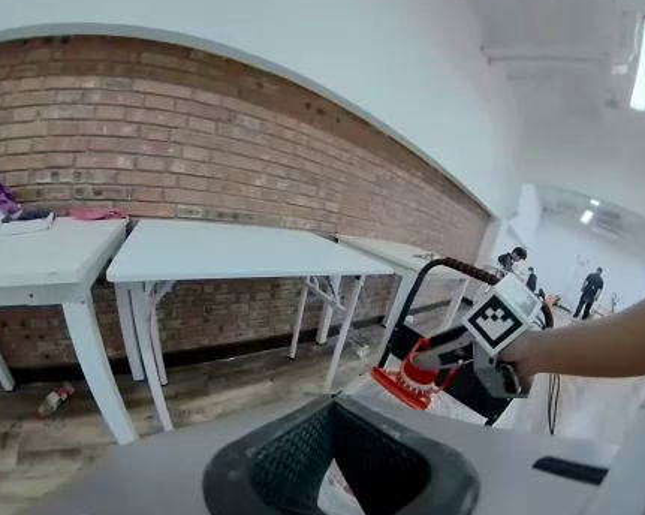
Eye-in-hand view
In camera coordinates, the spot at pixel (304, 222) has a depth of 121 centimeters.
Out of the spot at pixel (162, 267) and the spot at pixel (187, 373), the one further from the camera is the spot at pixel (187, 373).
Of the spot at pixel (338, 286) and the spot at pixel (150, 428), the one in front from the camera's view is the spot at pixel (150, 428).
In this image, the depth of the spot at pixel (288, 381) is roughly 109 centimeters.
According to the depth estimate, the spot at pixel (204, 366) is 104 centimeters from the camera.
